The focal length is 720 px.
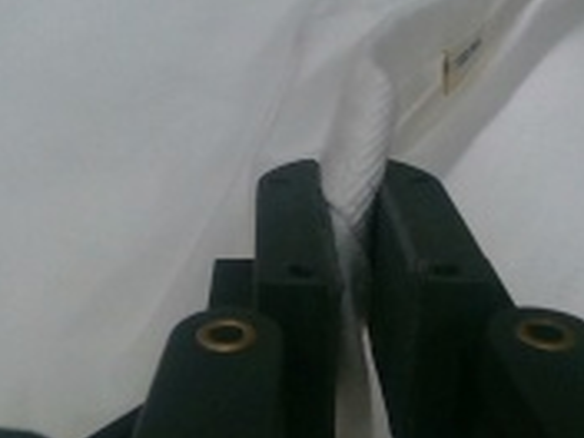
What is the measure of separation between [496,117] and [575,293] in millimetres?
45

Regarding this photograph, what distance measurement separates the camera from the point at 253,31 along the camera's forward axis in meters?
0.18

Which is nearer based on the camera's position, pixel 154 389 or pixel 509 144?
pixel 154 389

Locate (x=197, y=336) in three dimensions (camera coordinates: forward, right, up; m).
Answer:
(0.072, -0.009, -0.012)

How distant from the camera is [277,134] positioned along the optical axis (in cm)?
16.5

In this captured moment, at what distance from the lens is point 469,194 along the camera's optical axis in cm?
16.0

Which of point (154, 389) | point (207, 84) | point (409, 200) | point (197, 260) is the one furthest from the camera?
point (207, 84)

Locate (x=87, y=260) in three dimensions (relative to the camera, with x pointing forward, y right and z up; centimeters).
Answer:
(15.4, -4.4, -0.9)

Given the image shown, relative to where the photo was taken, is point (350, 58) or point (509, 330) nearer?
point (509, 330)

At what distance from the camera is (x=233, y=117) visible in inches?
6.75

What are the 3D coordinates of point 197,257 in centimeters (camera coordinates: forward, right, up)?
(15.4, -2.0, -0.8)

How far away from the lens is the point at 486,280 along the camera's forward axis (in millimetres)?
76

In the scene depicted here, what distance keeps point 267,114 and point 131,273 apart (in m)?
0.05

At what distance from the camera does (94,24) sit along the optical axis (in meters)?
0.19

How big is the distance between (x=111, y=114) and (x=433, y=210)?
0.343 ft

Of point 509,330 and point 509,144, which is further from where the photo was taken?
point 509,144

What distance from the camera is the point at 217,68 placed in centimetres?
17.9

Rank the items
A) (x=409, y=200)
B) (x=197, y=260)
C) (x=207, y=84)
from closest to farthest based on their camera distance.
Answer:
(x=409, y=200)
(x=197, y=260)
(x=207, y=84)

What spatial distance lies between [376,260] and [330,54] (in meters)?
0.08

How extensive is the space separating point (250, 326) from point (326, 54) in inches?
4.16

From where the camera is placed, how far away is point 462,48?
171 millimetres

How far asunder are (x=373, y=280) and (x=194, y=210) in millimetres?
72

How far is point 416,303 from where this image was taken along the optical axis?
0.08 metres
